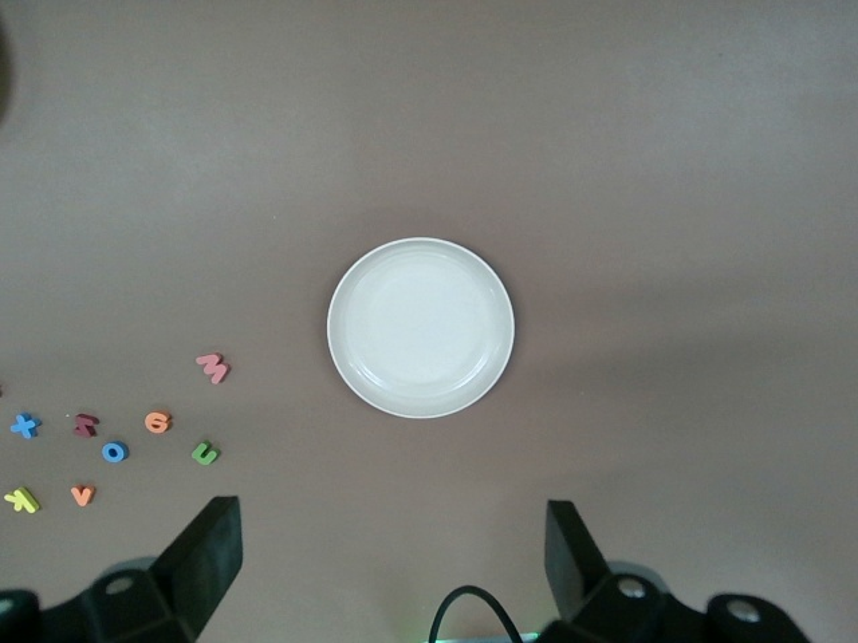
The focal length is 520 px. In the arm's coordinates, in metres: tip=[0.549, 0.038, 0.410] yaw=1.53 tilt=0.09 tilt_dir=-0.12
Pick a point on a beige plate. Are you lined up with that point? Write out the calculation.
Beige plate: at (421, 327)
Where the gripper would land: (420, 300)
Gap right in the picture ~ 0.000 m
Gap up in the picture ~ -0.029 m
Picture right, in the arm's axes = (cos(yaw), sin(yaw)) = (cos(1.53), sin(1.53)) = (0.041, 0.999)
Picture up, in the arm's axes = (-sin(yaw), cos(yaw)) = (-0.999, 0.041)
Move = gap right * picture right + gap up * picture up = 0.000 * (0.041, 0.999) + (-0.029) * (-0.999, 0.041) = (0.029, -0.001) m
Goal = tip + move = (0.549, 0.038) + (0.029, -0.001) = (0.578, 0.037) m
Length of the move = sqrt(0.029**2 + (-0.001)**2) = 0.029 m
Lined up (within 0.02 m)? 0.029 >= 0.02, so no
